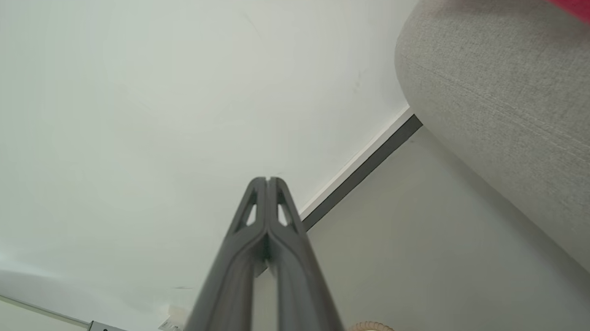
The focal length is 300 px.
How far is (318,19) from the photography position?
1.940ft

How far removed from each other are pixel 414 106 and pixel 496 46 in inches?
6.48

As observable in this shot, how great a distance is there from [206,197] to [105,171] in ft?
0.828

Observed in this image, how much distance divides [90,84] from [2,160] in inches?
12.54

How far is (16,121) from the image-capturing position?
59.8cm

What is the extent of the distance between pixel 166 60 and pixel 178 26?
0.235 feet

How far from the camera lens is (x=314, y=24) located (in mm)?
594

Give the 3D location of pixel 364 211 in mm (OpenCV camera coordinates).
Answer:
(171, 115, 769)

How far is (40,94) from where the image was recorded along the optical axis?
1.894 ft

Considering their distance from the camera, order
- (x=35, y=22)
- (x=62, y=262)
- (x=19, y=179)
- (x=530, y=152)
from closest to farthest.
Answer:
(x=530, y=152), (x=35, y=22), (x=19, y=179), (x=62, y=262)

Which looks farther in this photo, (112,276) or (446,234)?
(112,276)

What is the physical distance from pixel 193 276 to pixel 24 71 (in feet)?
2.305

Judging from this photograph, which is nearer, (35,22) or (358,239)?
(35,22)

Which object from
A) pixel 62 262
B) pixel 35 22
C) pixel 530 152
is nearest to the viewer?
pixel 530 152

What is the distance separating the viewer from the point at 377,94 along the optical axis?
2.281ft

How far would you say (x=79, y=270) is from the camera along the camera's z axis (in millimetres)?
858

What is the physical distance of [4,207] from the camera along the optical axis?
0.706m

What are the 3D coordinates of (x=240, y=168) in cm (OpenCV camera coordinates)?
(-14.0, 0.7, 74.3)

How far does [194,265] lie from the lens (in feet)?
2.957

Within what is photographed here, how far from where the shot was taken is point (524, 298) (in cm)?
43.6

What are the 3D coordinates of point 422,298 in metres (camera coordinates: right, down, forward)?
(0.225, 0.237, 0.545)

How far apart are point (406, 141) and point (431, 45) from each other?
0.466 m

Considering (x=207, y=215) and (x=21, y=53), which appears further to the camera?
(x=207, y=215)
